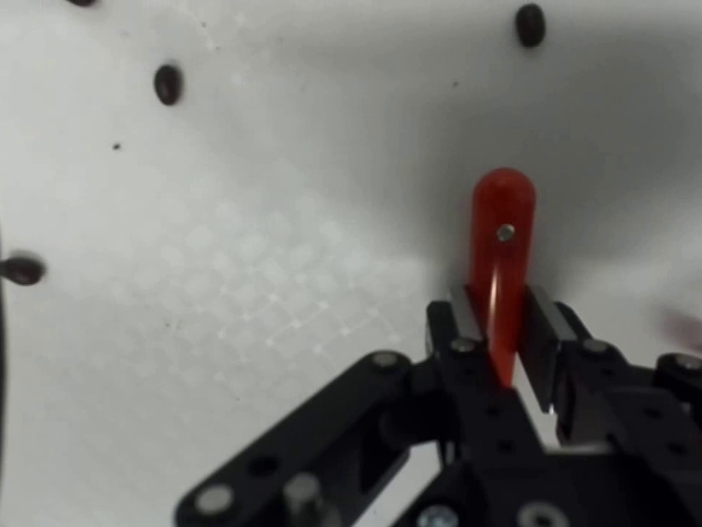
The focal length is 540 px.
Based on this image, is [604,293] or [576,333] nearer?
[576,333]

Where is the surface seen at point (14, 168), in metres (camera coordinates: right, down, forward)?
(-0.099, -0.028, 0.167)

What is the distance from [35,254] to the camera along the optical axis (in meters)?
0.18

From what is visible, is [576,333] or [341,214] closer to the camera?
[576,333]

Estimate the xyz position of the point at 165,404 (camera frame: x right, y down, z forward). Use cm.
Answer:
(-6.4, 4.9, 19.2)

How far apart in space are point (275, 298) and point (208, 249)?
0.03 m

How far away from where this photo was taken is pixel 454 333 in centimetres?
14.1

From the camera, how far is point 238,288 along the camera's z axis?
0.578 feet

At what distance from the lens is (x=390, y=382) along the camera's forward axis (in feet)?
0.37

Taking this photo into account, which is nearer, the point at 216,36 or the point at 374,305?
the point at 216,36

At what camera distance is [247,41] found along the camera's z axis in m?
0.15

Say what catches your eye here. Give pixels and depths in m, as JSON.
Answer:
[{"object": "spoon", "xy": [504, 208], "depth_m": 0.148}]

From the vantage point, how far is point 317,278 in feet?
0.57

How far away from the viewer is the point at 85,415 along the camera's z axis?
0.640ft

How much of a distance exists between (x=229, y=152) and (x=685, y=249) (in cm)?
14.5

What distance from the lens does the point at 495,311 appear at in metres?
0.16

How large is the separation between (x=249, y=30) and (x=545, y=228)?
104 mm
